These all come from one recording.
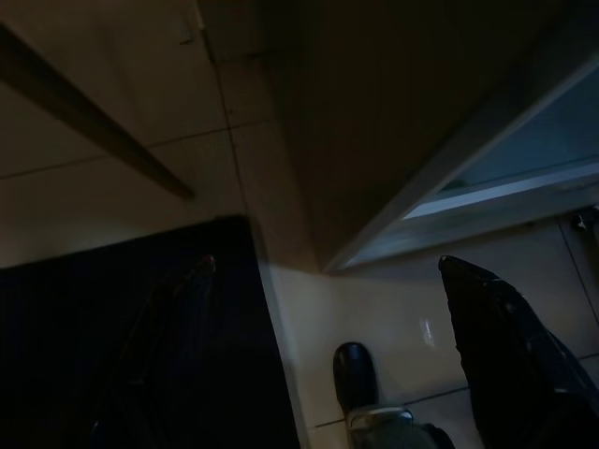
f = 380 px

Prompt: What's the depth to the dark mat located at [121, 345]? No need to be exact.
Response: 7 cm

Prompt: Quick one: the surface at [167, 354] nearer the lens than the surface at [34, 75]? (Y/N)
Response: Y

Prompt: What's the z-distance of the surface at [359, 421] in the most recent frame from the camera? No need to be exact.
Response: 45 cm

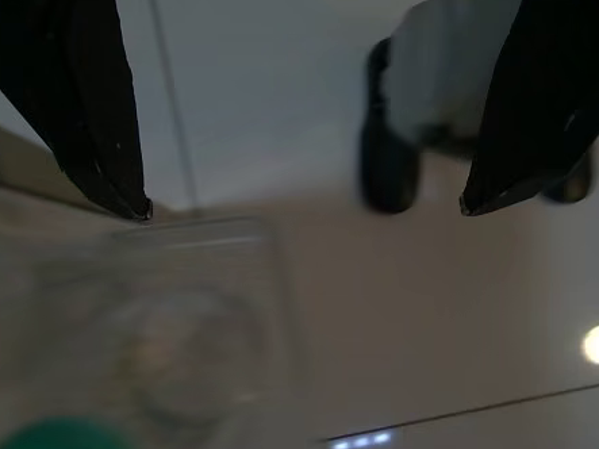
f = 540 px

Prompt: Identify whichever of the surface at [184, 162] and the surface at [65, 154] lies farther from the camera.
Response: the surface at [184, 162]

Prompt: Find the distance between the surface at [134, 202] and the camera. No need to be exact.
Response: 10 cm

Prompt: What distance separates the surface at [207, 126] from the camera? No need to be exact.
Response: 61 cm

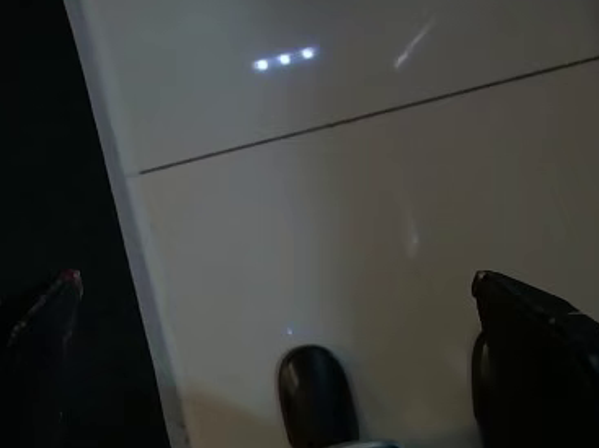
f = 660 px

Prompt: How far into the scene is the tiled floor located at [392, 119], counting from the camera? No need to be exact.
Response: 65 cm

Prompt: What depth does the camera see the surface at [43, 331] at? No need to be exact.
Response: 9 cm

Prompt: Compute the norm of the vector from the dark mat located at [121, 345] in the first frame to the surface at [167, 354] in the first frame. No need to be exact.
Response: 1 cm

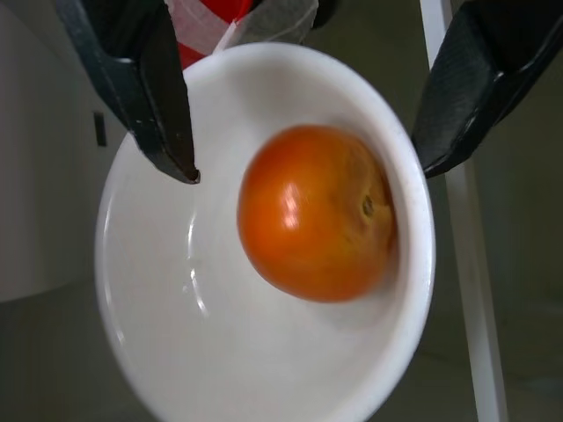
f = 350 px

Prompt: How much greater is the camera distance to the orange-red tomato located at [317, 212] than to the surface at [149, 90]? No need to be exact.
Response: 3 cm

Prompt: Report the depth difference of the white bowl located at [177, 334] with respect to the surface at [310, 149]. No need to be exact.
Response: 6 cm

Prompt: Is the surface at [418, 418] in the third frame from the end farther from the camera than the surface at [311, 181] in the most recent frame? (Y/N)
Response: Y

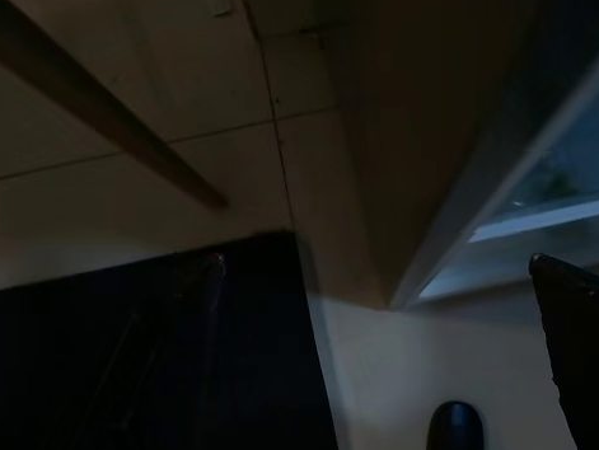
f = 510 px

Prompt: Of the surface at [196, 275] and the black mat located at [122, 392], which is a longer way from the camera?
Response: the surface at [196, 275]

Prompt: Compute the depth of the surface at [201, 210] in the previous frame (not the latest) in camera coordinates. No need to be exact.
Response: 17 cm

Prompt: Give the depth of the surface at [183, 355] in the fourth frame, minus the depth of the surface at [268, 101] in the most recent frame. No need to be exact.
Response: -57 cm

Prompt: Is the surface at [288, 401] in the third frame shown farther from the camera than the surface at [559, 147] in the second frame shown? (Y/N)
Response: Y

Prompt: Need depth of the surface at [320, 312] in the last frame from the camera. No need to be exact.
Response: 65 cm

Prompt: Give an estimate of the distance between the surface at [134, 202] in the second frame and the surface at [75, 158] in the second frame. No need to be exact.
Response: 2 cm

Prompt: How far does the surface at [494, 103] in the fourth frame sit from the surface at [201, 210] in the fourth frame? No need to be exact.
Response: 13 cm

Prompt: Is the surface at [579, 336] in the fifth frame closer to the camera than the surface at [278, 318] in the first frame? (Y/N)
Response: Y

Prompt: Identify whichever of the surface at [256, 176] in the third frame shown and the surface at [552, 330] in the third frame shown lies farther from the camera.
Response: the surface at [256, 176] in the third frame shown

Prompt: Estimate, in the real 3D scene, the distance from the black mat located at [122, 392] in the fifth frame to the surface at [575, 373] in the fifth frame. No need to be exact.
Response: 7 cm

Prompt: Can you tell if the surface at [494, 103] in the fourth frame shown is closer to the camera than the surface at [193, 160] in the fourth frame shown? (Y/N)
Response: Y

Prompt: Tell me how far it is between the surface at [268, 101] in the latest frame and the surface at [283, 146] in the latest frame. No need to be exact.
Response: 8 cm

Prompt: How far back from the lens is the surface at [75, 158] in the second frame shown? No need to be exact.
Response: 8 cm

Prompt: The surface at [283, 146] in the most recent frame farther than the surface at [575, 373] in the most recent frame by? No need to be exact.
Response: 63 cm

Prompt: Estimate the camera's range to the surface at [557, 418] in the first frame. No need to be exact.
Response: 6 cm

